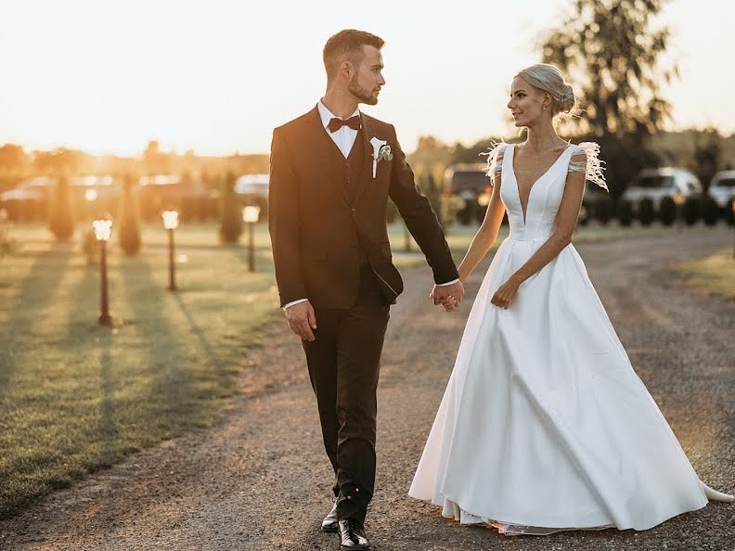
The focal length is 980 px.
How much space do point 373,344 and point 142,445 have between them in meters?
2.73

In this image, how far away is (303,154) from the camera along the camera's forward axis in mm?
4184

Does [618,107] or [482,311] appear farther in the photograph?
[618,107]

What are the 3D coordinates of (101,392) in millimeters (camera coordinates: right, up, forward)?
(-2191, -968, 8085)

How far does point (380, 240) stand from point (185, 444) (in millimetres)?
2778

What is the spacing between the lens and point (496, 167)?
4925 millimetres

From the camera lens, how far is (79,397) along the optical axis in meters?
7.91

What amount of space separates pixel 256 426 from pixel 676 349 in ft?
15.4

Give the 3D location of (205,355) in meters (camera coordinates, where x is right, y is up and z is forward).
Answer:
(-1.63, -0.81, 9.87)

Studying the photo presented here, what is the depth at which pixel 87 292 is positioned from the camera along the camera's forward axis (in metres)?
15.8

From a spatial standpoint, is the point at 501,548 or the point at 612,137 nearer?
the point at 501,548

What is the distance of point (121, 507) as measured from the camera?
16.6 feet

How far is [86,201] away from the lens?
34823 millimetres

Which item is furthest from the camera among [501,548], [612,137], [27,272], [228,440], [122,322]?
[612,137]

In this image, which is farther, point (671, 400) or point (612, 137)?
point (612, 137)

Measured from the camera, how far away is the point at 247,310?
13.4 m

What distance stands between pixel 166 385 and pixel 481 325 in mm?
4390

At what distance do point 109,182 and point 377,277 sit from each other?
39.6 m

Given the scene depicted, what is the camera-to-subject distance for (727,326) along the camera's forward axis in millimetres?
11087

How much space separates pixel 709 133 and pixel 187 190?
85.7 feet

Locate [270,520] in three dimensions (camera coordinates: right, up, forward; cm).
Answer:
(-46, -117, 467)

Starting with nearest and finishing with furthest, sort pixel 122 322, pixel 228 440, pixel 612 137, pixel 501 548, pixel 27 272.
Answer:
1. pixel 501 548
2. pixel 228 440
3. pixel 122 322
4. pixel 27 272
5. pixel 612 137

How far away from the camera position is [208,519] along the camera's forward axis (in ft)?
15.5
